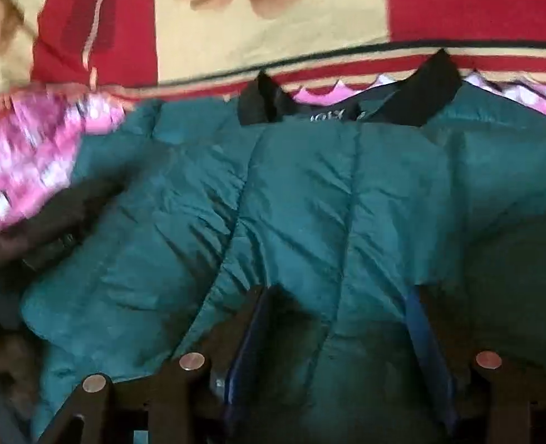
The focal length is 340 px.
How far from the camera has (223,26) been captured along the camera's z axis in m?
0.284

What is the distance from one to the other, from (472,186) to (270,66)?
0.216 metres

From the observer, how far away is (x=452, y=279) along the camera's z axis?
4.02 inches

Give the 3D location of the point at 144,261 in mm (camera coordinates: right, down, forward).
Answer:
(-59, 18, 148)

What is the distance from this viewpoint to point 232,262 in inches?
5.43

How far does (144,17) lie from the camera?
1.108ft

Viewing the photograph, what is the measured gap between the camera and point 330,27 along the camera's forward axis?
0.231 m

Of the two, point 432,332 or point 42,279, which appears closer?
point 432,332

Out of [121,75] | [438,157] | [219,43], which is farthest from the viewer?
[121,75]

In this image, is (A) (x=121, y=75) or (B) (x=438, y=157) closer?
(B) (x=438, y=157)

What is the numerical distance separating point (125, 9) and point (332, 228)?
16.21 inches

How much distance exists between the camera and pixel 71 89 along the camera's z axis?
1.418ft

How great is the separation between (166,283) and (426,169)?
0.382 feet

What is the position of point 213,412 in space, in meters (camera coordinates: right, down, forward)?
(-0.015, 0.043, 0.069)

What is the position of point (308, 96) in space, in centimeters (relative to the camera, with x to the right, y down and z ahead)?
(2.7, -10.5, 27.4)

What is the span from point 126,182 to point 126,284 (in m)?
0.108

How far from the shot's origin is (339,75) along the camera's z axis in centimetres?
24.8

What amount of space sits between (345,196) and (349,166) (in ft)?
0.051

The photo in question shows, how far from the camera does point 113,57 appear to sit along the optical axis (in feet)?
1.237

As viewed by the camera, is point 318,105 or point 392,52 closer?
point 392,52

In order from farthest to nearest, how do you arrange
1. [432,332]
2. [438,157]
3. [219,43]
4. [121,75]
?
[121,75] > [219,43] > [438,157] > [432,332]

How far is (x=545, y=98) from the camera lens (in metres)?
0.167

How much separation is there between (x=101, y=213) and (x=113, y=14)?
0.334 metres
